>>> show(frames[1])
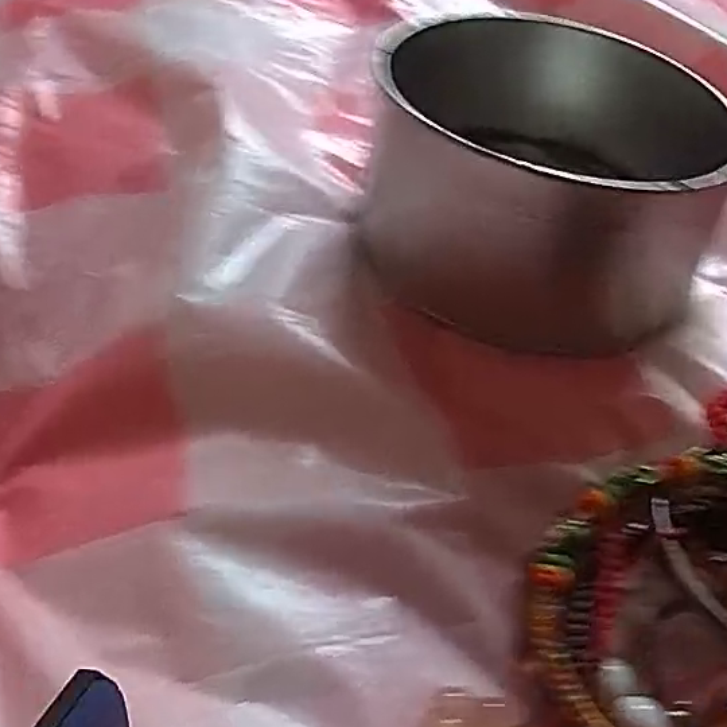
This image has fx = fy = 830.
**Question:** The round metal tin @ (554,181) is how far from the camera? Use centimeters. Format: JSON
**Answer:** {"result_cm": 16.6}

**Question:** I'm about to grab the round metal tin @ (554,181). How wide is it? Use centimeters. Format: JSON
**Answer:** {"result_cm": 8.5}

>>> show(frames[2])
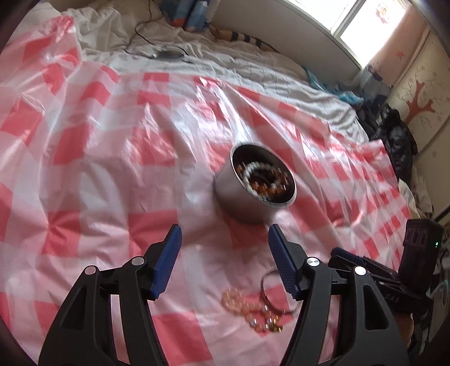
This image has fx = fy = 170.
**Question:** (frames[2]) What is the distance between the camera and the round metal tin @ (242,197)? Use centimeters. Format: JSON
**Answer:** {"result_cm": 18.3}

